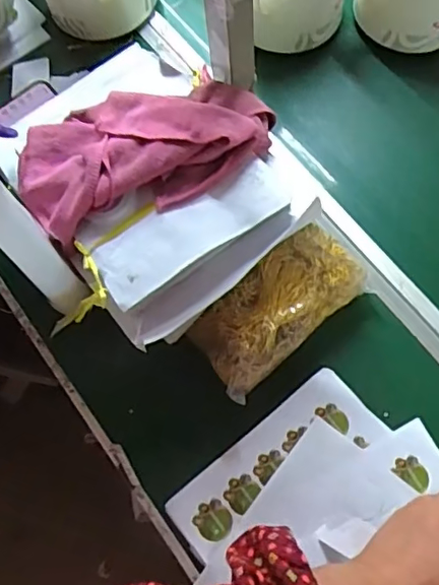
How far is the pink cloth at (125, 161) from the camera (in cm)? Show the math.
Endpoints: (22, 200), (262, 101)
Actual size ≈ 24.2 cm
Size in pixels = √((262 − 22)² + (200 − 101)²) = 260 px
Focal length ≈ 580 px
Depth = focal length × actual size / size in pixels = 580 × 24.2 / 260 = 54.0 cm
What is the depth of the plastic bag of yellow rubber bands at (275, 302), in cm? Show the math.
Endpoints: (212, 369), (343, 247)
Actual size ≈ 17.8 cm
Size in pixels = √((343 − 212)² + (369 − 247)²) = 179 px
Depth = focal length × actual size / size in pixels = 580 × 17.8 / 179 = 57.7 cm
